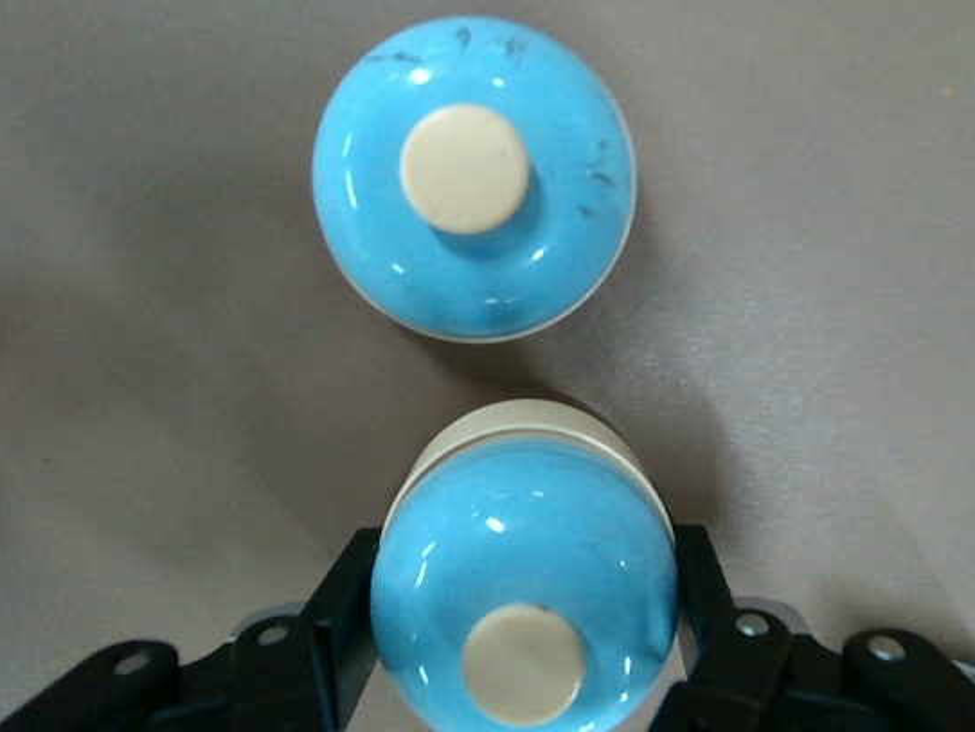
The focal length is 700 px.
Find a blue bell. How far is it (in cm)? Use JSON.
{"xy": [522, 562], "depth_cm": 11.8}
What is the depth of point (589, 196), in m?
0.117
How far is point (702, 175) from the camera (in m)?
0.151
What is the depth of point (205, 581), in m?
0.153
